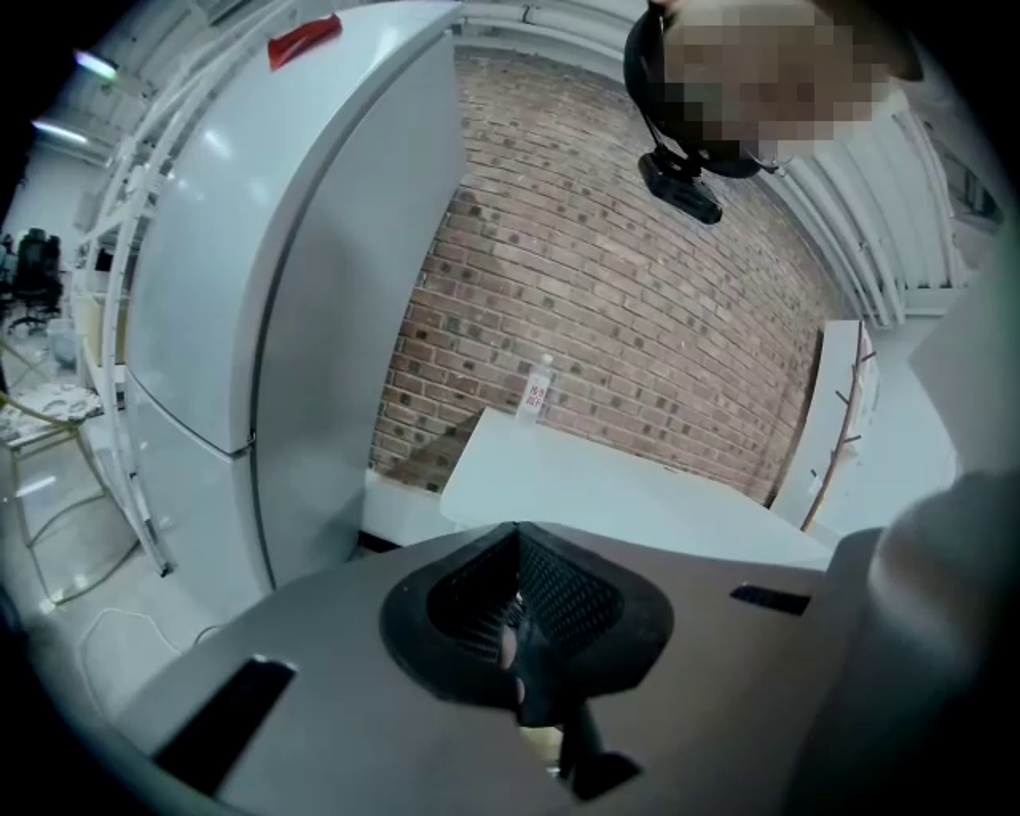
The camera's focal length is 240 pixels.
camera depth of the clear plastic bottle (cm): 70
